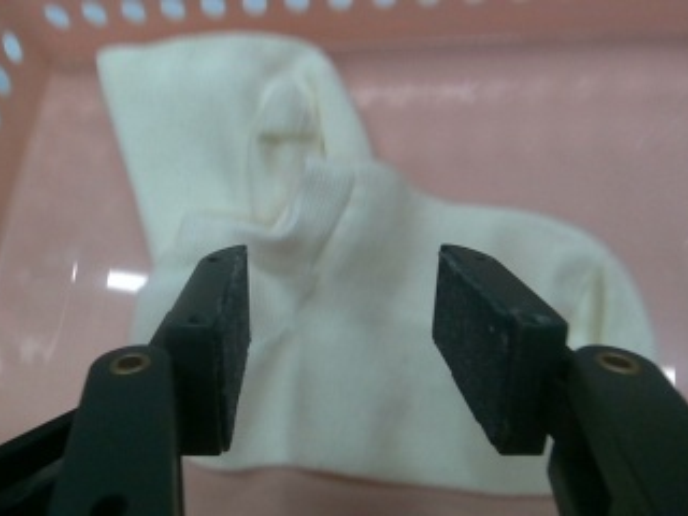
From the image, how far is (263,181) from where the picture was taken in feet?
0.438

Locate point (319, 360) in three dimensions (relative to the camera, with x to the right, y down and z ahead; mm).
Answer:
(-7, 28, 127)

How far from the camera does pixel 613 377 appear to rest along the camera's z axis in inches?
2.61

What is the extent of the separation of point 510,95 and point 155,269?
0.130 meters

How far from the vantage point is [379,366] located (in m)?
0.130

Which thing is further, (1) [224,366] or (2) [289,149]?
(2) [289,149]

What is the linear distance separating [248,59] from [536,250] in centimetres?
10.8

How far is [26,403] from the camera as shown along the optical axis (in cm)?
13.5

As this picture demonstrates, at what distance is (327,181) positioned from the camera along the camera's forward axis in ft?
0.404

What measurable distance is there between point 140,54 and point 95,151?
4.2cm

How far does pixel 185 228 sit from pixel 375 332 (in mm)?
61

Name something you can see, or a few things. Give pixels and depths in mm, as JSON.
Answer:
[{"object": "sock", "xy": [226, 138], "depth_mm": 141}]

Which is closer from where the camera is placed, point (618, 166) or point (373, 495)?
point (373, 495)

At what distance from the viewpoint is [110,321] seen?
0.143 m

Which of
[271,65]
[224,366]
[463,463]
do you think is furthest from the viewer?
[271,65]

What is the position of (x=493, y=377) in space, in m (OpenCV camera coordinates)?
(0.024, 0.019, 0.077)

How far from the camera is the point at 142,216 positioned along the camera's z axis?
0.138 meters

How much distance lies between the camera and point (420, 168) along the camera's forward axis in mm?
157
